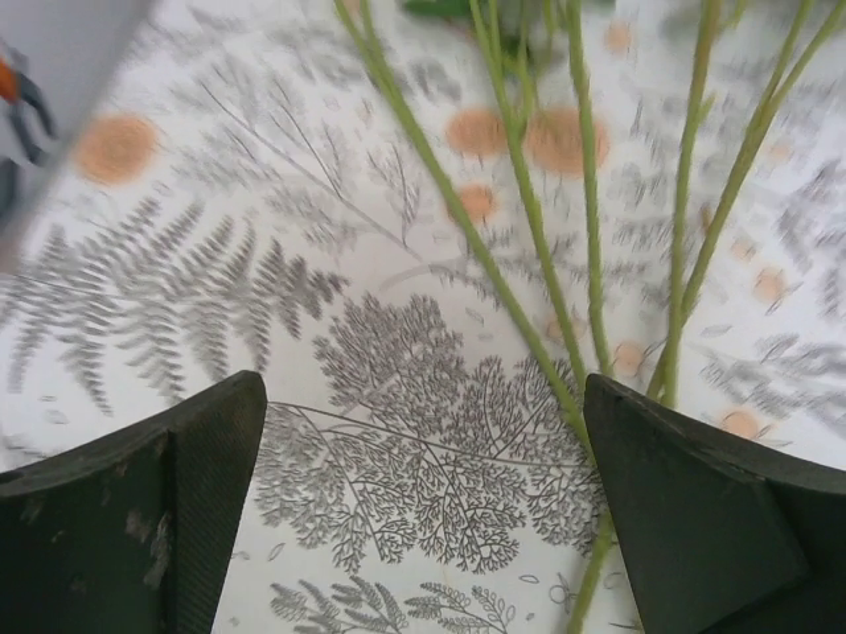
Based on the image, should the gripper go left or right to retreat from the thin green stem located at 709,23?

Left.

Would the gripper be moving away from the flower stem located at 368,46 if it traveled left?

No.

Does a forward translation of 3.5 inches carry the gripper's fingertips past the point level with the flower stem located at 368,46?

No.

